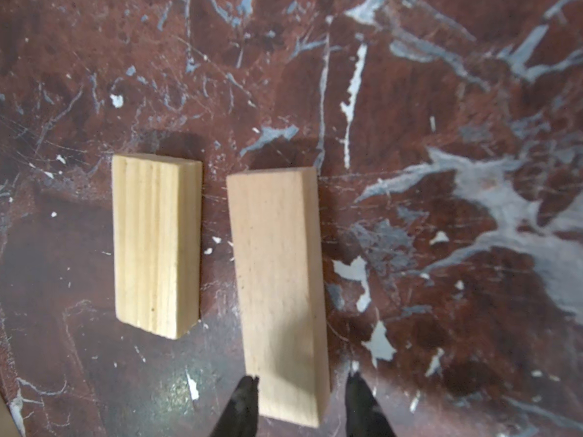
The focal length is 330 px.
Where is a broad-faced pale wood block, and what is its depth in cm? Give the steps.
Pixel: (158, 184)
Opposite edges: (153, 332), (157, 156)
Apparent span = √((157 − 153)² + (332 − 156)²) = 176 px
Physical span ≈ 6.1 cm
Depth = focal length × physical span ÷ apparent span = 330 × 6.1 ÷ 176 = 11.4 cm
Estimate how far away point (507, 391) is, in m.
0.095
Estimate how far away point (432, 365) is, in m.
0.102
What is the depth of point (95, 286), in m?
0.152
